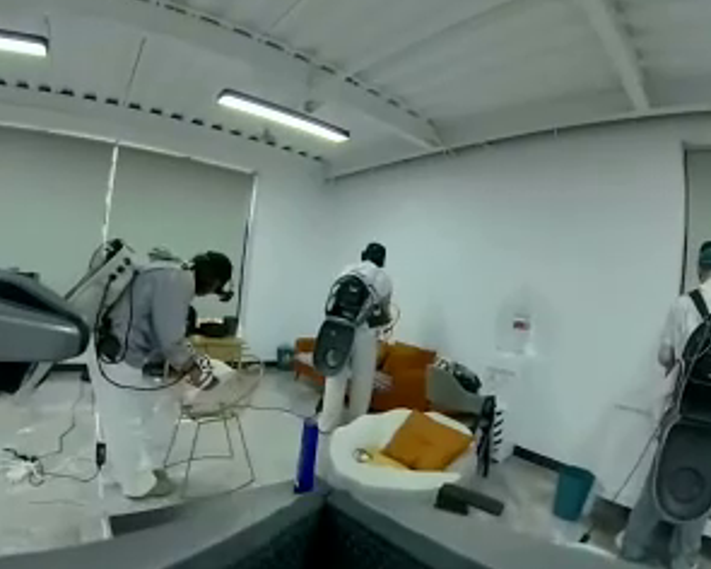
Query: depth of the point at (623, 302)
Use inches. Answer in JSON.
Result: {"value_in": 96.7}
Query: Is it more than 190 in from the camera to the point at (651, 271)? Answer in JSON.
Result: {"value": false}
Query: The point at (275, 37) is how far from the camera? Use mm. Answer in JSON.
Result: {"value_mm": 2320}
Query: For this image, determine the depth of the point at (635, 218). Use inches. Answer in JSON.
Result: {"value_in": 96.0}
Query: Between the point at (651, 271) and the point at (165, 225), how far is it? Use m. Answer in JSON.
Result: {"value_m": 4.858}
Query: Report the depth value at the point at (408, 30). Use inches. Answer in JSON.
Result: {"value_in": 85.7}
